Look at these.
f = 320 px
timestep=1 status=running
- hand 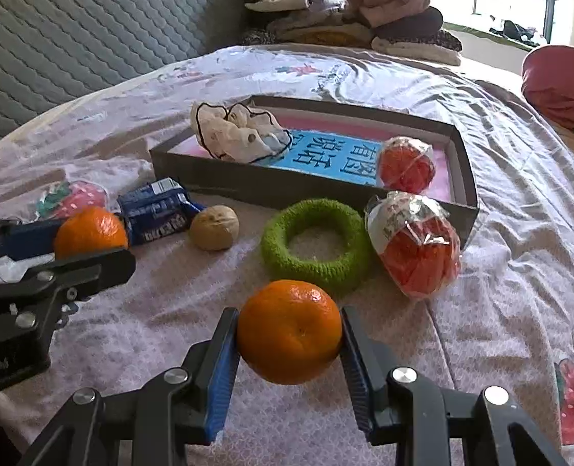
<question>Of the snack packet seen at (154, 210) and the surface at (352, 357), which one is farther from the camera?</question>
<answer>The snack packet seen at (154, 210) is the more distant one.</answer>
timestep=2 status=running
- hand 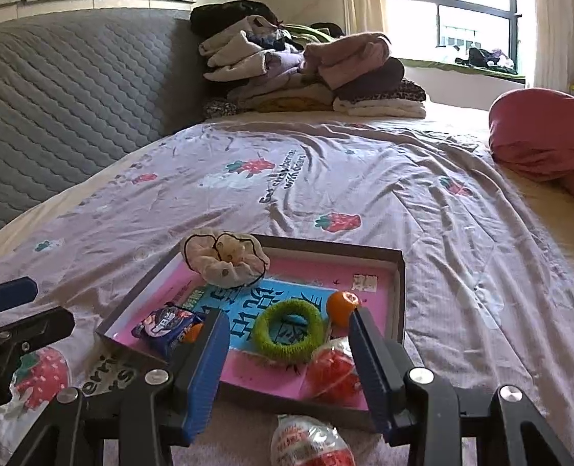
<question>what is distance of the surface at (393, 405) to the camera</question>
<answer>About 6.9 centimetres from the camera.</answer>
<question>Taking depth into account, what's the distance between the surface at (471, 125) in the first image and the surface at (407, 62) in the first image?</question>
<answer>I'd say 47.5 centimetres.</answer>
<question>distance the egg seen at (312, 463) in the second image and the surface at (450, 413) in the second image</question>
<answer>Around 14.4 centimetres, point to point.</answer>
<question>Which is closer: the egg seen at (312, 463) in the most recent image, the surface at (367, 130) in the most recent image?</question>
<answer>It's the egg seen at (312, 463) in the most recent image.</answer>
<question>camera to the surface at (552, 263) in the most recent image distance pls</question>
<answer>About 34.7 centimetres.</answer>
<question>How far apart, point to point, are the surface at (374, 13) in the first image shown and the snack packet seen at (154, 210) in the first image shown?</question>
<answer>My estimate is 125.8 centimetres.</answer>
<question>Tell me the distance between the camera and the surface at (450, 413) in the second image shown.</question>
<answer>Depth: 5.9 centimetres.</answer>
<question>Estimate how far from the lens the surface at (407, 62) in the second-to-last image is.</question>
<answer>Around 79.0 centimetres.</answer>
